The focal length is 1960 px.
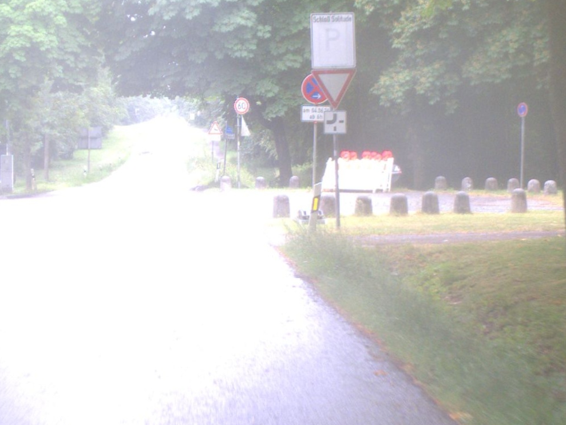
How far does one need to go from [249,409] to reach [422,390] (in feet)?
6.04

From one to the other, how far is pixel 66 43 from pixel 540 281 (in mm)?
48262

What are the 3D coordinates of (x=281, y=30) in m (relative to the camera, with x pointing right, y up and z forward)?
(-0.04, 6.68, 72.33)

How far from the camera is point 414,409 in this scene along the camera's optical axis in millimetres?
11894

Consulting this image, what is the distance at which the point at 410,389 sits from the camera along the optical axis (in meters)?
13.1

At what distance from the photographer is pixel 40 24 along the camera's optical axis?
7213 cm

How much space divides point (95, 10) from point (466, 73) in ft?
48.2

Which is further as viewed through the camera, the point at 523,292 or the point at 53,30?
the point at 53,30

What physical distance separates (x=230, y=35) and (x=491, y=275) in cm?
4752

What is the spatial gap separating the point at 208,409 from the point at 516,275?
15868mm

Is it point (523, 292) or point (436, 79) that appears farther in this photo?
point (436, 79)

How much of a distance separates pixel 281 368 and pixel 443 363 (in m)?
1.58

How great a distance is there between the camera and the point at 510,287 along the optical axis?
25.9m

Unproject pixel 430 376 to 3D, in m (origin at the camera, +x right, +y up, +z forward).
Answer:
(1.07, -1.18, 14.29)

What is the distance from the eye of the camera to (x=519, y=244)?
32.1m

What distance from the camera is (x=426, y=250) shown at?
32.0m

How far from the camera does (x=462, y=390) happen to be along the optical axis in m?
13.3

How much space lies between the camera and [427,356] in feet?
49.5

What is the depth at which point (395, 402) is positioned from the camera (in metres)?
12.3

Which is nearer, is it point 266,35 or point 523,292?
point 523,292

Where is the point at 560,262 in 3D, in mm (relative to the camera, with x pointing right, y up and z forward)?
(3846, -689, 27334)
